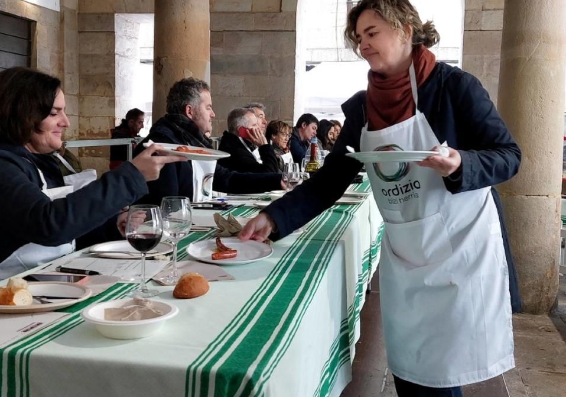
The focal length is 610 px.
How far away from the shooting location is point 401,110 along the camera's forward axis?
213 cm

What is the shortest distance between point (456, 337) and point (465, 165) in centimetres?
60

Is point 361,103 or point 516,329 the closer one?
point 361,103

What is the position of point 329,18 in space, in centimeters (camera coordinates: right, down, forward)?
(162, -618, 2077)

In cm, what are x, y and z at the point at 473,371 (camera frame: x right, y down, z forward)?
(64, 58, 202)

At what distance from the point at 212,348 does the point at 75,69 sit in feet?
35.1

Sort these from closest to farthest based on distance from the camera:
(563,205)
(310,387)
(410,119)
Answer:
1. (310,387)
2. (410,119)
3. (563,205)

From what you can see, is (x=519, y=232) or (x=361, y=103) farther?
(x=519, y=232)

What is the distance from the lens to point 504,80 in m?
5.10

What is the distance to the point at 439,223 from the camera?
205cm

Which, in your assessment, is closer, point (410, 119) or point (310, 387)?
point (310, 387)

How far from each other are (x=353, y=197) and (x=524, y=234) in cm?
217

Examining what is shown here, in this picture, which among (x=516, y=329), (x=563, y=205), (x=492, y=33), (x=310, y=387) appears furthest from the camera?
(x=492, y=33)

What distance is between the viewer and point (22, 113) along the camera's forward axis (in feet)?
7.09

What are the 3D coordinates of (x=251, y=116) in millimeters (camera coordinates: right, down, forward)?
(-313, -811, 6044)

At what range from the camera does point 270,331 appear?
1404 millimetres

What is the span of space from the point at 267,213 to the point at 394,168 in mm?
525

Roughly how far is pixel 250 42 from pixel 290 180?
6953mm

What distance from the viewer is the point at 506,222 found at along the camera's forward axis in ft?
16.9

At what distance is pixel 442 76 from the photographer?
207 cm

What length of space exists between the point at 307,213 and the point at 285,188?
1398mm

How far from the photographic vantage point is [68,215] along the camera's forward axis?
1.88 meters

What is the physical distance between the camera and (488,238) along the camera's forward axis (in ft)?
6.72
